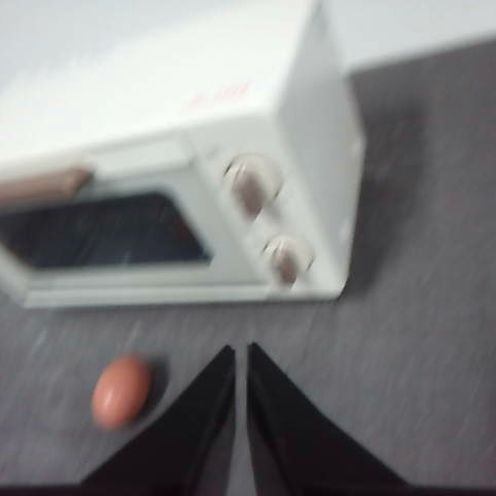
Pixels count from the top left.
Looking at this photo, what's the depth of the egg seen at (x=123, y=384), in mm?
The depth is 379 mm.
What would you say the width of the egg seen at (x=123, y=384) is, in mm?
I'd put it at 43 mm.
